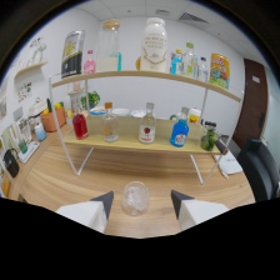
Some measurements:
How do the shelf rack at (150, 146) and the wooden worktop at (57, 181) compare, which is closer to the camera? The shelf rack is nearer.
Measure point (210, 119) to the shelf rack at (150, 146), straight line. They're about 245cm apart.
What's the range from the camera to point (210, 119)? Estimated at 207cm.
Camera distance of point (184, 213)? 8cm from the camera.
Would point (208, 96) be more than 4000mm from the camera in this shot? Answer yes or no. No
